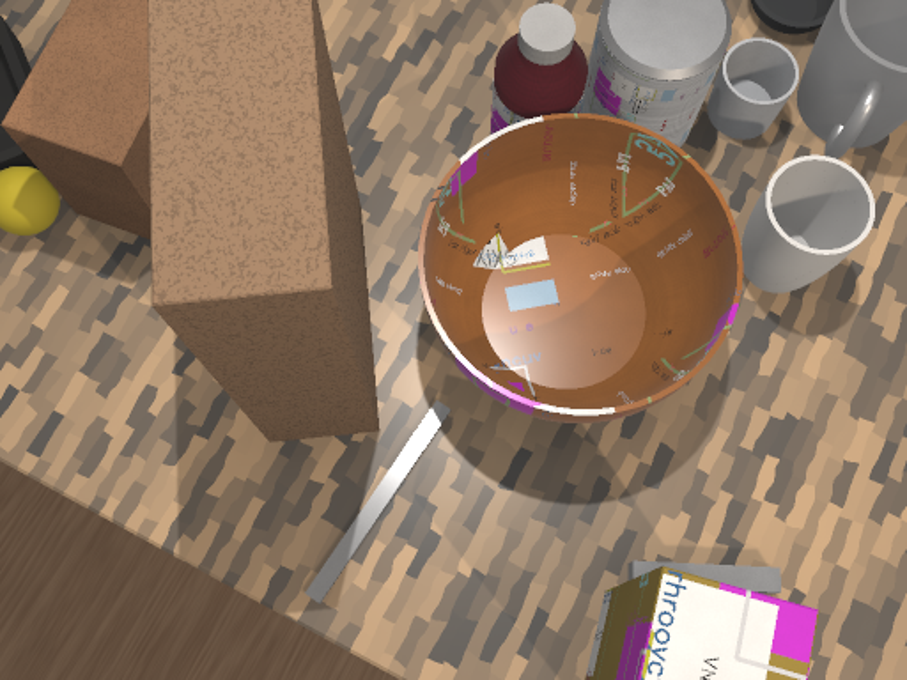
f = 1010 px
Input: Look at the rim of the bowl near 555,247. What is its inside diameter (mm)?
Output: 167
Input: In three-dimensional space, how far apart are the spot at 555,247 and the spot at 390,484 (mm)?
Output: 180
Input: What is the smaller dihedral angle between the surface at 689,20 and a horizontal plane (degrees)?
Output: 0
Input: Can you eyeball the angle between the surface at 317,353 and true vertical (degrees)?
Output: 0
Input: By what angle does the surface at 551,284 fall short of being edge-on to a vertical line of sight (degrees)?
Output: 90
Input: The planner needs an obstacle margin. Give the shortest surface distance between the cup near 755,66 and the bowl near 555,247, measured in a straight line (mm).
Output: 81
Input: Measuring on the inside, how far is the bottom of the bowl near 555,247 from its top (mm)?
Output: 87
